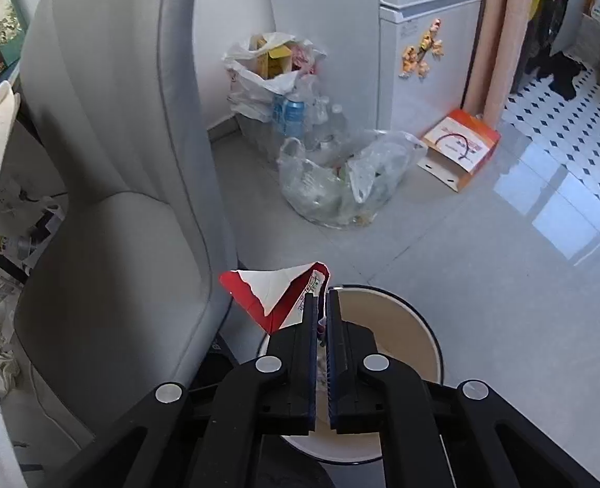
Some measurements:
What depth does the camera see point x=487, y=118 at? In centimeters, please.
95.7 cm.
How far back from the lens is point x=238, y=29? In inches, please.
35.2 in.
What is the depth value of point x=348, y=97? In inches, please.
34.9 in.
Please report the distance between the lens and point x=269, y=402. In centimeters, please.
7.1 cm.
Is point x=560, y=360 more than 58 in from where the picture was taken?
No.
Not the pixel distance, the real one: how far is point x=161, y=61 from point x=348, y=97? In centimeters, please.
78.9 cm.
